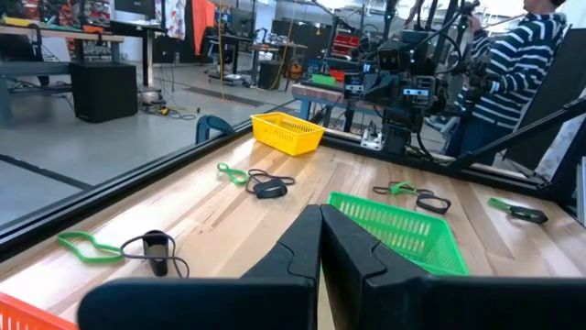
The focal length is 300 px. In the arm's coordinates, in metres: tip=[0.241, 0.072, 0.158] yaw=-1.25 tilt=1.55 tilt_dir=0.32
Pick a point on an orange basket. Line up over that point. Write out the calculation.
Orange basket: pixel (21, 315)
Where the gripper would land: below the picture
Error right in the picture ~ -0.165 m
Error up in the picture ~ 0.041 m
Picture right, in the arm's axes = (cos(yaw), sin(yaw)) = (cos(-1.25), sin(-1.25)) = (0.315, -0.949)
Picture up, in the arm's axes = (-sin(yaw), cos(yaw)) = (0.949, 0.315)
Move = error right * picture right + error up * picture up = -0.165 * (0.315, -0.949) + 0.041 * (0.949, 0.315) = (-0.013, 0.170) m
Goal = tip + move = (0.241, 0.072) + (-0.013, 0.170) = (0.228, 0.242) m
Length of the move = sqrt((-0.013)**2 + 0.170**2) = 0.170 m
Lined up before the move (within 0.02 m)? 0.170 >= 0.02, so no
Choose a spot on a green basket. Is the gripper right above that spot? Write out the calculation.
Green basket: pixel (414, 233)
Where the gripper would land: below the picture
Error right in the picture ~ 0.165 m
Error up in the picture ~ 0.232 m
Picture right, in the arm's axes = (cos(yaw), sin(yaw)) = (cos(-1.25), sin(-1.25)) = (0.315, -0.949)
Picture up, in the arm's axes = (-sin(yaw), cos(yaw)) = (0.949, 0.315)
Move = error right * picture right + error up * picture up = 0.165 * (0.315, -0.949) + 0.232 * (0.949, 0.315) = (0.272, -0.084) m
Goal = tip + move = (0.241, 0.072) + (0.272, -0.084) = (0.513, -0.012) m
Length of the move = sqrt(0.272**2 + (-0.084)**2) = 0.285 m
Lined up (within 0.02 m)? 0.285 >= 0.02, so no
